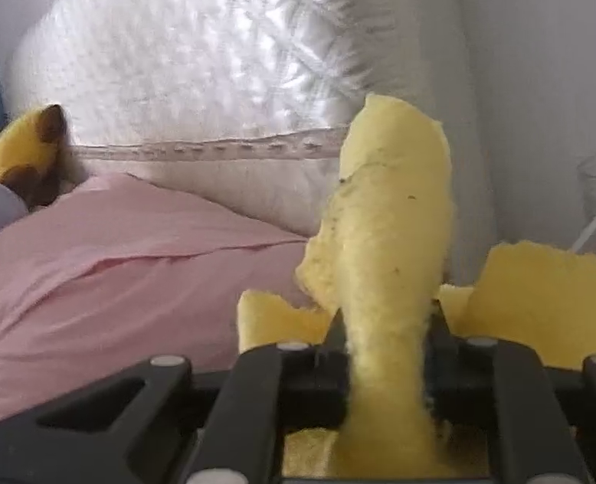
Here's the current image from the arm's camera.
Prompt: Which is closer to where the photo was taken from, the spot at (72,108) or the spot at (224,326)?
Response: That's the spot at (224,326).

Prompt: Determine the distance from the spot at (528,207) to the spot at (381,299). No need to be exact.
Response: roughly 0.46 metres

Prompt: What's the depth of the spot at (16,257) in this frame? No need to be exact.
Response: About 0.54 metres from the camera.

Prompt: Estimate how far the spot at (436,345) lies from the spot at (142,152) in the physical scene. No need to be exact.
Response: Estimated: 0.78 metres.

Prompt: How much distance lies between the spot at (16,257) and the spot at (72,108), point to point? No need to be exact.
Response: Somewhere around 0.62 metres.

